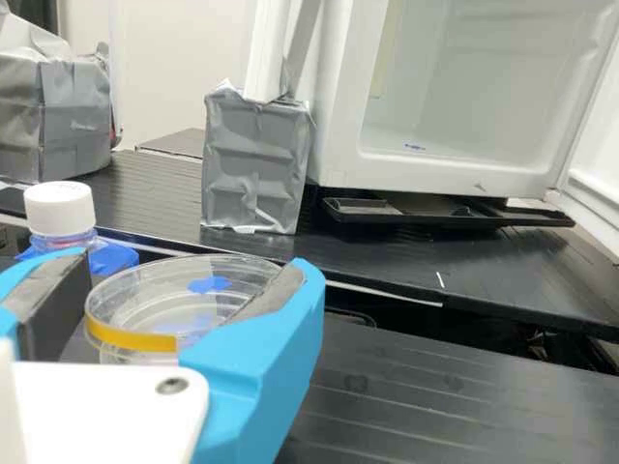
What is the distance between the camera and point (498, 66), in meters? 0.585 m
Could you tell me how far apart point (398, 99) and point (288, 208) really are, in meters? 0.416 m
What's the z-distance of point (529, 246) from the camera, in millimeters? 456 mm
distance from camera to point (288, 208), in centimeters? 38.1 cm
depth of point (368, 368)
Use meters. 0.220 m
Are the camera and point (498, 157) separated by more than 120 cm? No
